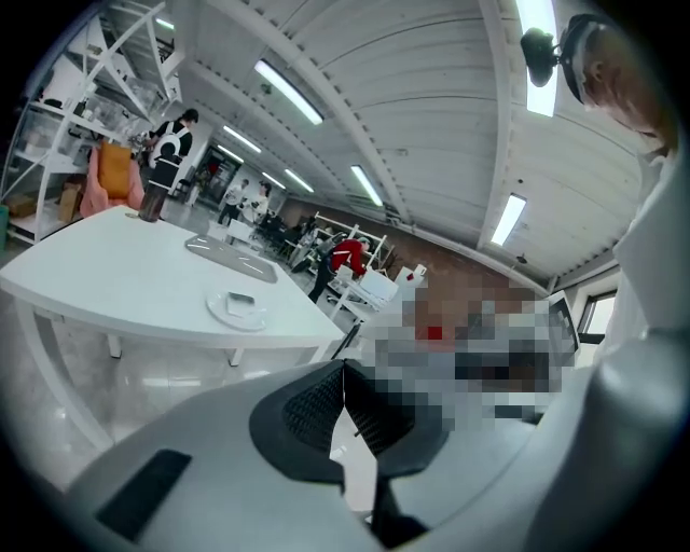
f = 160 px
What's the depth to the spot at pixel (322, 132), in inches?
approx. 100.0 inches
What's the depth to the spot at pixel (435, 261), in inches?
approx. 143.9 inches
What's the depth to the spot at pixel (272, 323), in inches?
approx. 14.4 inches
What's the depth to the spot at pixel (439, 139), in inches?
approx. 61.2 inches
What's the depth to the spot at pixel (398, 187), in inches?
approx. 125.0 inches
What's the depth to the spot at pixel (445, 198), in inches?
approx. 102.7 inches
